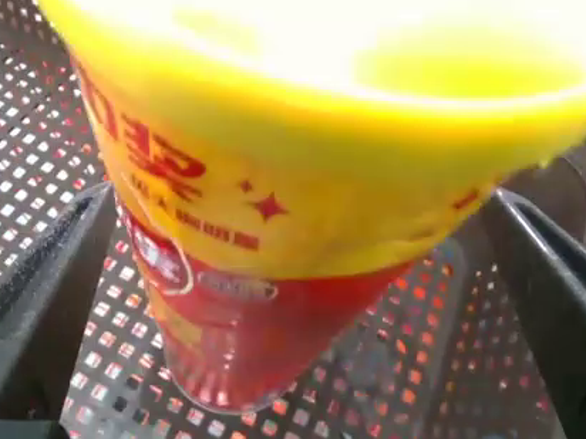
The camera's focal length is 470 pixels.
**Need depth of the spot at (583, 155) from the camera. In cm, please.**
21.5 cm.

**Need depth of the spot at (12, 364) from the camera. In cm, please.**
7.1 cm.

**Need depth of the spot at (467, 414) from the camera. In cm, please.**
20.2 cm.

